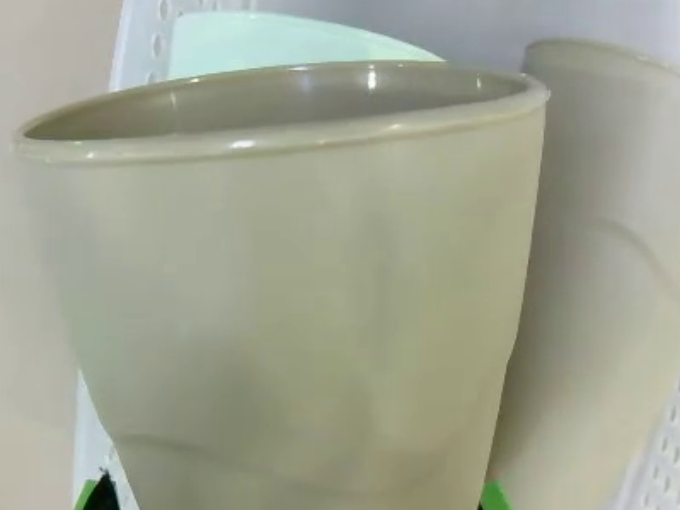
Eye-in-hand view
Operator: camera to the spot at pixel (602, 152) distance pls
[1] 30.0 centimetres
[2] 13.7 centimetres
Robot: 2
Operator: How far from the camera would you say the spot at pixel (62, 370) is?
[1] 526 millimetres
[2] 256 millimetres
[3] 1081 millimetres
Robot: 2
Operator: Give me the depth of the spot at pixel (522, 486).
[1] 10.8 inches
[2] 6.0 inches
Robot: 2
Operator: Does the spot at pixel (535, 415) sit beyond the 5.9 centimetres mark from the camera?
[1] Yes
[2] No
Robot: 1
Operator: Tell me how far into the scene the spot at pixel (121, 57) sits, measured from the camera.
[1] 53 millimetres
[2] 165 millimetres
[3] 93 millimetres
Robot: 2
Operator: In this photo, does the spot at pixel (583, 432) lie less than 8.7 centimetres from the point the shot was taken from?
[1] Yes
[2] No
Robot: 2
